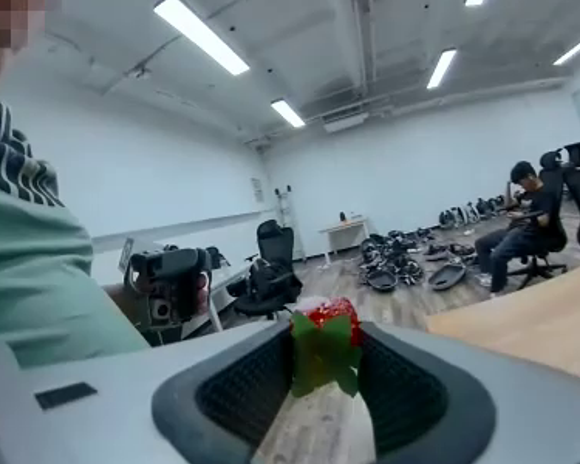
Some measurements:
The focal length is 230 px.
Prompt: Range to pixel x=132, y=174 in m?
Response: Estimated at 2.47 m.

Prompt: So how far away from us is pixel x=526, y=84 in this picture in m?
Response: Depth: 2.91 m.

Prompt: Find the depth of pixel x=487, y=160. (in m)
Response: I'd say 3.89 m.

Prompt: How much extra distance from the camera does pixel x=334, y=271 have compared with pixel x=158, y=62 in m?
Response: 1.89 m more distance.

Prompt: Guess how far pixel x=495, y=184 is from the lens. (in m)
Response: About 3.91 m.

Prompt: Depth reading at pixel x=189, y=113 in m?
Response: Its depth is about 3.34 m.

